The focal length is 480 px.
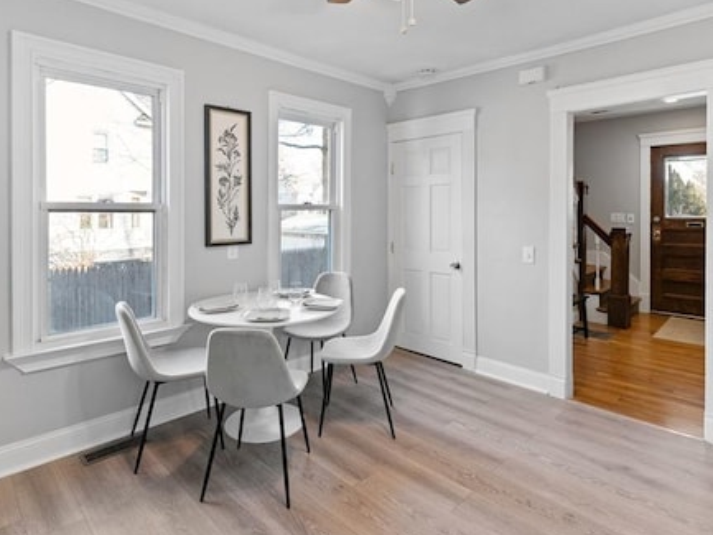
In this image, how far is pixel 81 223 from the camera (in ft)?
9.04

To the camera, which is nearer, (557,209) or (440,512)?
(440,512)

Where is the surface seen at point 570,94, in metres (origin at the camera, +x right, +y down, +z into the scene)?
(1.51, -1.22, 3.29)

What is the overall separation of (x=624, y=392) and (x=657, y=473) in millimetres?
1118

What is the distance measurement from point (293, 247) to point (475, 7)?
2.18 meters

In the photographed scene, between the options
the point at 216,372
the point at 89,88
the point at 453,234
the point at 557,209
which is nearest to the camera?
the point at 216,372

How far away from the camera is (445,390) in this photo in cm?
363

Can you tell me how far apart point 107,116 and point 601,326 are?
17.3 feet

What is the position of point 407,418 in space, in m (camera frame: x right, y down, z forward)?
(0.33, 0.97, 3.17)

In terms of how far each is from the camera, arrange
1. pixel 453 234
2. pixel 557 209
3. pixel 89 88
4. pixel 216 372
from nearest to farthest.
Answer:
pixel 216 372 < pixel 89 88 < pixel 557 209 < pixel 453 234

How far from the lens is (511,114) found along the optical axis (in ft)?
12.0

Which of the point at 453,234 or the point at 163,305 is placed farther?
the point at 453,234

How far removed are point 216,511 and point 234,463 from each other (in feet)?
1.27

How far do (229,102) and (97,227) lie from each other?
3.96 ft

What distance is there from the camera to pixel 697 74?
2.74m

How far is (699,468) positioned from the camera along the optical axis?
2607mm

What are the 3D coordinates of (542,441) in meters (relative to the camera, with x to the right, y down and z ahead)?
(1.09, 1.02, 2.88)

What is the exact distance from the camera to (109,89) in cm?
280

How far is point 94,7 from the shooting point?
262 centimetres

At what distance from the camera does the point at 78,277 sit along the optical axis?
2.77m

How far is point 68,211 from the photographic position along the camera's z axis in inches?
105

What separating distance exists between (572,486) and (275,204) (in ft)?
8.50

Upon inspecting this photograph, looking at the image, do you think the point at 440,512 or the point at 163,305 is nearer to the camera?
the point at 440,512
